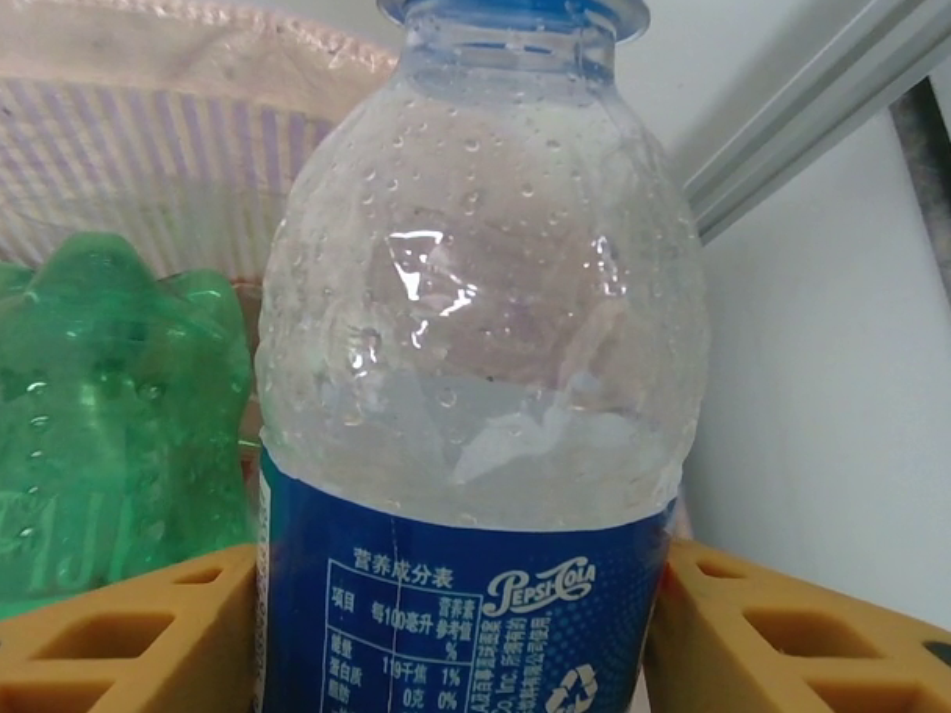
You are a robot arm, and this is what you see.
If a push sent the blue-capped Pepsi bottle at (484, 322) sliding away from the green bottle at (100, 380), which direction would it head from the camera's viewpoint, left or right?
Answer:
right
Were the blue-capped Pepsi bottle at (484, 322) swapped with the green bottle at (100, 380), would the blue-capped Pepsi bottle at (484, 322) move toward the left side of the frame?
Answer:
yes
If a robot cleared objects in order of distance from the camera, farthest first, would the blue-capped Pepsi bottle at (484, 322) be cleared before the green bottle at (100, 380)?
Answer:
no
